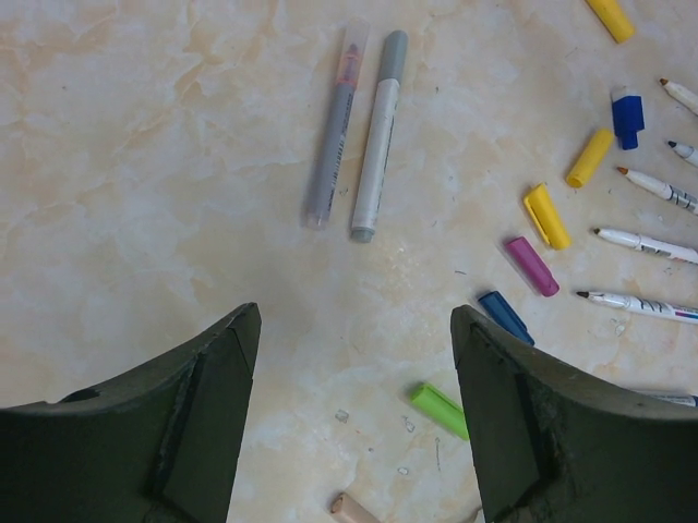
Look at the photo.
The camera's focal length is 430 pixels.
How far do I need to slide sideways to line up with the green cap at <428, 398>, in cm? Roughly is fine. Right 4 centimeters
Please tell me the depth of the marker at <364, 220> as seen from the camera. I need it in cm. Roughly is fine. ~23 centimeters
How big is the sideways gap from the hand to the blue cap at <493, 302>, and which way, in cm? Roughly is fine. Right 8 centimeters
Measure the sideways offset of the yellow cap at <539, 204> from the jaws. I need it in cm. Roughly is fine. Right 11 centimeters
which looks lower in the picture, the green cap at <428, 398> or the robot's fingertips The green cap at <428, 398>
